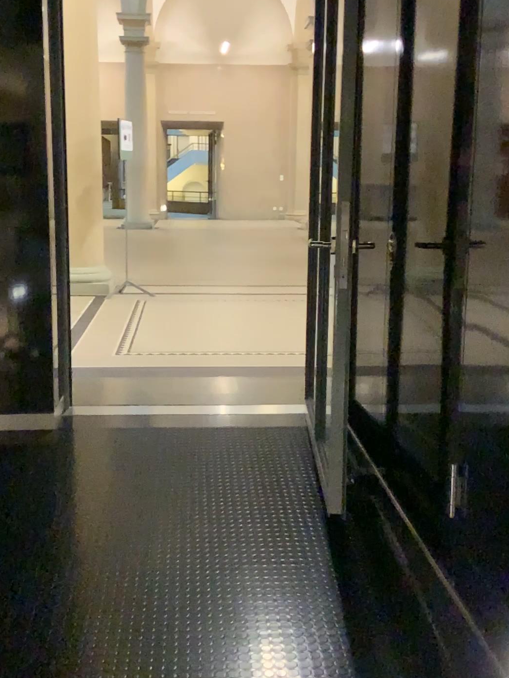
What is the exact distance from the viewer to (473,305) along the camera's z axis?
2.25 meters

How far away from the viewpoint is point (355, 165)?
9.25 ft

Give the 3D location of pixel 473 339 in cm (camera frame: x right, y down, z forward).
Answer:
(63, 0, 226)

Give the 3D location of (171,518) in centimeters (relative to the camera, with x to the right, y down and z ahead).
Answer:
(-33, 71, 313)

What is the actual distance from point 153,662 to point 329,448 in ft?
4.36

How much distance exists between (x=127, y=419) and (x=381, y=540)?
177 cm

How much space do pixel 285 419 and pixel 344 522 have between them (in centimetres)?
123

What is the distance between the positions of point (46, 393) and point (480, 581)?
98.9 inches

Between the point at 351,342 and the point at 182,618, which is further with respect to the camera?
the point at 351,342

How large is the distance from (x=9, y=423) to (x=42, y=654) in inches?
71.4

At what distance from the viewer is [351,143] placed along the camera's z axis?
110 inches

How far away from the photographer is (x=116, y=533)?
9.89 feet

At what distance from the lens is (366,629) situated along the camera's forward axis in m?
2.52

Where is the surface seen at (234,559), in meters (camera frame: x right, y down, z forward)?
(-0.07, 0.78, 2.85)

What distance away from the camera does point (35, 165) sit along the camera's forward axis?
3.75 m

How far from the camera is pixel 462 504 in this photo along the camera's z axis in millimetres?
2308

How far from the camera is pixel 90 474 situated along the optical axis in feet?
11.6

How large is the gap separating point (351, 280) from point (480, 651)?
130 cm

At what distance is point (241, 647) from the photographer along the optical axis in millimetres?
2405
